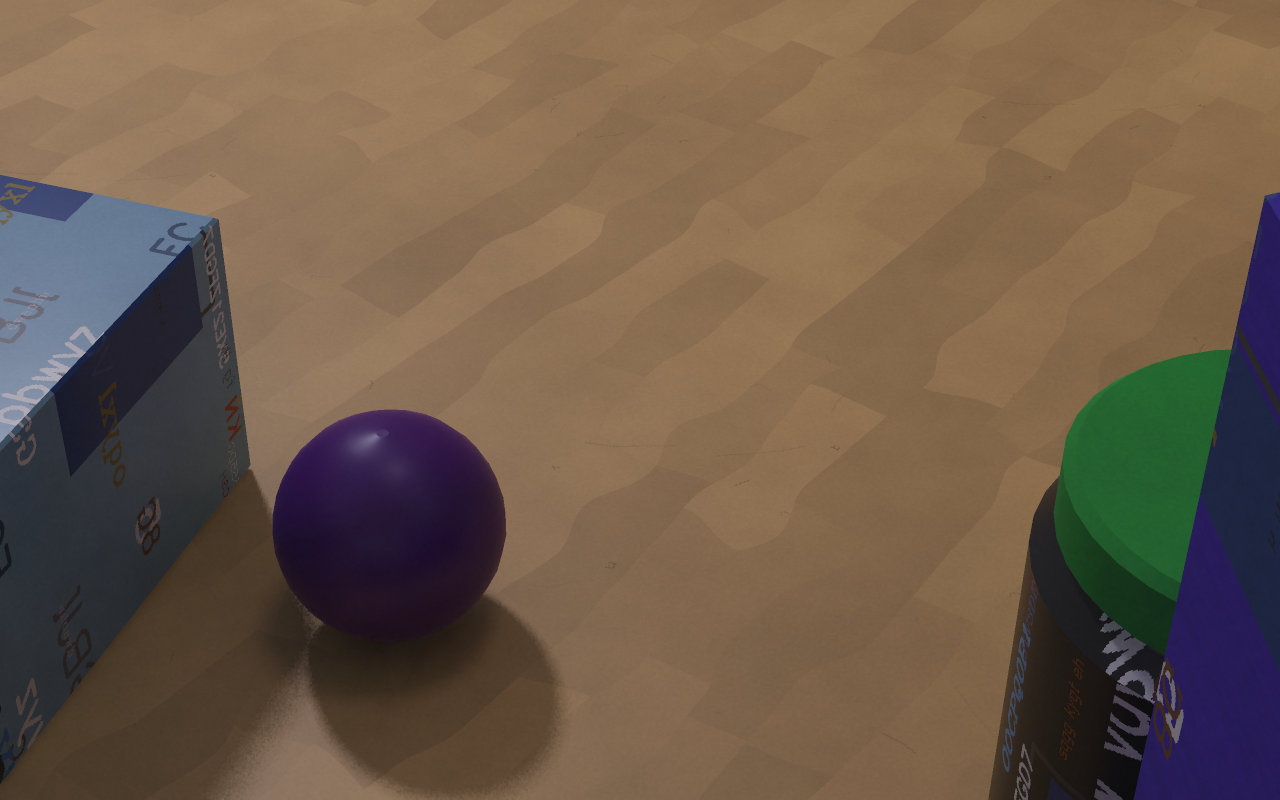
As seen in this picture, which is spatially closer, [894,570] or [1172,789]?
[1172,789]

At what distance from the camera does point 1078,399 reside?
524mm

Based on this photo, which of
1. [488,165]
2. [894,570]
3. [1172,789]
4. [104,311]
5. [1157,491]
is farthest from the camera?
[488,165]

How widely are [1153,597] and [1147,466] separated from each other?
0.028m

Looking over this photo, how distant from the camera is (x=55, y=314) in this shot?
42.8cm

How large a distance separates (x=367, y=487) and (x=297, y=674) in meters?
0.049

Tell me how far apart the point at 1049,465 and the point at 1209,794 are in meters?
0.285

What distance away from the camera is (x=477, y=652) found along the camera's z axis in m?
0.451

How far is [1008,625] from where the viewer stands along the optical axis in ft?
1.506

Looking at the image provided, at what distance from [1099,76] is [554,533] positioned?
0.272 meters

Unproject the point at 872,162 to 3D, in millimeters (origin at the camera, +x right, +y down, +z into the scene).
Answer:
(67, -69, 615)

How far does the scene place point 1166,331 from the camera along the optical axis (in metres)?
0.548

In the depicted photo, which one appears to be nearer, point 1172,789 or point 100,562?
point 1172,789

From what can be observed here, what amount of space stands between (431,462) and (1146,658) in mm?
158

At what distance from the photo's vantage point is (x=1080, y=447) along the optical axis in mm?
346

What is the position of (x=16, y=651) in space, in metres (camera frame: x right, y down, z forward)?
(-0.122, 0.049, 0.414)

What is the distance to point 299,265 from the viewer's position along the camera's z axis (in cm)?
56.9

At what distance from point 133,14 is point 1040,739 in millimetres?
440

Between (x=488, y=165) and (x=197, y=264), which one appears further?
(x=488, y=165)

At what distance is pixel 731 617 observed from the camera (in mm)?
460

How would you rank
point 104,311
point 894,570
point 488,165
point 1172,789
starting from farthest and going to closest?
point 488,165
point 894,570
point 104,311
point 1172,789

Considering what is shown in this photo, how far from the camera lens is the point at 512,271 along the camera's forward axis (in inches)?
22.34

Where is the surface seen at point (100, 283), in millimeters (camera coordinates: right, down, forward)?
(-111, -24, 437)
